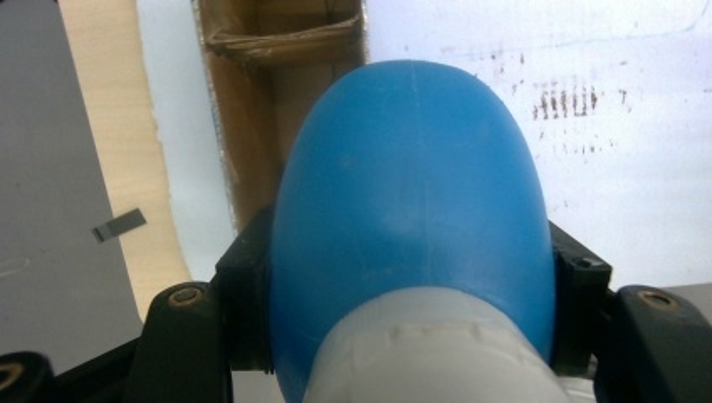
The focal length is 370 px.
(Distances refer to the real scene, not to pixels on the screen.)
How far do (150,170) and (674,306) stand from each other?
0.47 m

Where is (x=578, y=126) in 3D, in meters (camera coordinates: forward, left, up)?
(0.410, -0.251, 0.085)

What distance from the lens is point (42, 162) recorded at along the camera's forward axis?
3.376ft

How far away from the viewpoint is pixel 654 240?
44.4cm

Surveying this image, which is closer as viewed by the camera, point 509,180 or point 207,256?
point 509,180

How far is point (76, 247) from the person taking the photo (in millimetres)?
1086

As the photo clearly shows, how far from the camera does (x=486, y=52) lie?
39.0 centimetres

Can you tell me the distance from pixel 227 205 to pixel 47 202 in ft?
3.21

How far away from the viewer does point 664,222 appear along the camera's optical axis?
0.44m

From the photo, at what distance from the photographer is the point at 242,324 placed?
76 millimetres

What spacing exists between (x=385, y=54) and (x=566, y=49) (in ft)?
0.65

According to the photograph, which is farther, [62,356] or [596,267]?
[62,356]

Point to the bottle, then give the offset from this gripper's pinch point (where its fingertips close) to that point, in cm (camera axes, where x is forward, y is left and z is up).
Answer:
[412,209], offset (-4.5, -0.1, 0.6)

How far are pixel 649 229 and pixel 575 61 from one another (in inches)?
8.87

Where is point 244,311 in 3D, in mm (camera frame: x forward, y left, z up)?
(75, 23, -23)

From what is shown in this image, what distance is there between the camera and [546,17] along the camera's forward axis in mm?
384

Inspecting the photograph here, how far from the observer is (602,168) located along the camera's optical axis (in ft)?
1.38

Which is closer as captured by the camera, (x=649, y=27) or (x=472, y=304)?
(x=472, y=304)
